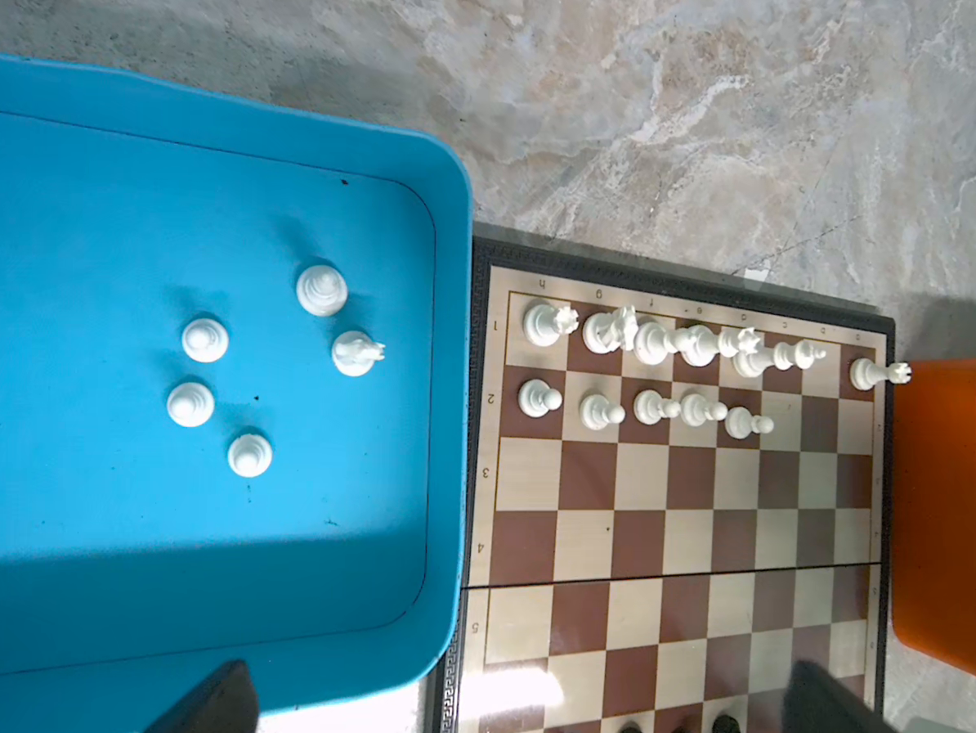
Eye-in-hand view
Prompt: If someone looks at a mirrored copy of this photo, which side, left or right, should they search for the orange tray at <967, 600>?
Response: Left

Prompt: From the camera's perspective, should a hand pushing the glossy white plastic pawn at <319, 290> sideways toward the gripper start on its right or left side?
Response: Left

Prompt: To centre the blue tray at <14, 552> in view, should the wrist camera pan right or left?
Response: Left

